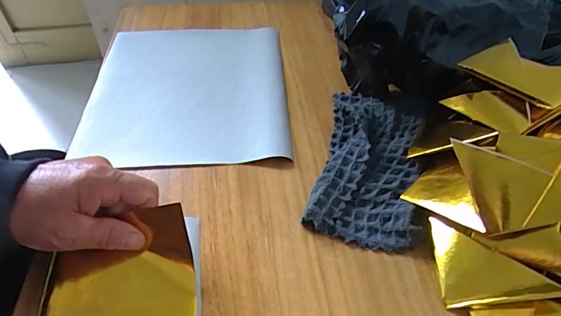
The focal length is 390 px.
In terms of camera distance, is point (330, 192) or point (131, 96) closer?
point (330, 192)

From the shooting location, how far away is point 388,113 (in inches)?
15.97

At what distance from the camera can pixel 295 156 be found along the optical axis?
1.221ft

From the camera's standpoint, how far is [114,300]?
26.4 centimetres

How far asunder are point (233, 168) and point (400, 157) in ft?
0.51

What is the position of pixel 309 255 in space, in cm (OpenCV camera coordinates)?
(2.3, 7.7, 30.6)

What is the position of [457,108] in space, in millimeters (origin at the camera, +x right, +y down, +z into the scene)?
(161, -45, 353)

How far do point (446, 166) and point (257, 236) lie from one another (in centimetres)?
16.9

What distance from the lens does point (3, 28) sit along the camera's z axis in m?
1.12

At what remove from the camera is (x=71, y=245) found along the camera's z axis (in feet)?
0.87

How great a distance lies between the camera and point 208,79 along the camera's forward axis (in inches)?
18.35

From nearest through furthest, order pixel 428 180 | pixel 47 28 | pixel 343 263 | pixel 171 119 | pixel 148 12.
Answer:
pixel 343 263 < pixel 428 180 < pixel 171 119 < pixel 148 12 < pixel 47 28

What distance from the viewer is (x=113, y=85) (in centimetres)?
43.9

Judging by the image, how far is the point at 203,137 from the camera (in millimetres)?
398

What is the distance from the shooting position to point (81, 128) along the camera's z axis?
0.40 m

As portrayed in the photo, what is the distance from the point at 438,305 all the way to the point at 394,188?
0.323 ft

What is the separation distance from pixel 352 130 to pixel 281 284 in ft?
0.58

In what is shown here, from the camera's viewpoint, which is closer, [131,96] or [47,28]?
[131,96]

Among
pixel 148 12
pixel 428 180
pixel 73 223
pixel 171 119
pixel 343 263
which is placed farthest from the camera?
pixel 148 12

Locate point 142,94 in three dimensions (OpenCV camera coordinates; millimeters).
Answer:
(-155, -71, 437)

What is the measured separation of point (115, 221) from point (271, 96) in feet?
0.72

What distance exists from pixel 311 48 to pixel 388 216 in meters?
0.27

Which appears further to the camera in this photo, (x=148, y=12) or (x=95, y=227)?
(x=148, y=12)
